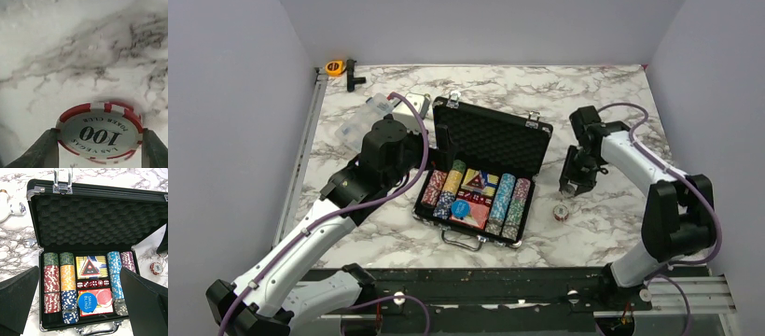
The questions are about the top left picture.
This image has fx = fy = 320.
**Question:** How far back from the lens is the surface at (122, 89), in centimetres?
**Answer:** Around 19.7 centimetres

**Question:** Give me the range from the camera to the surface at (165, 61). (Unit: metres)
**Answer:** Around 0.179 metres

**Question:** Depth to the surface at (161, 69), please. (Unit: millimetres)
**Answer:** Around 183 millimetres

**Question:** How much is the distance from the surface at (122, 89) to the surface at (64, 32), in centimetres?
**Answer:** Around 5.1 centimetres

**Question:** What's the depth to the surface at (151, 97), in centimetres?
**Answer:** Around 19.8 centimetres

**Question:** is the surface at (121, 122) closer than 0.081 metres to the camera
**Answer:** Nope

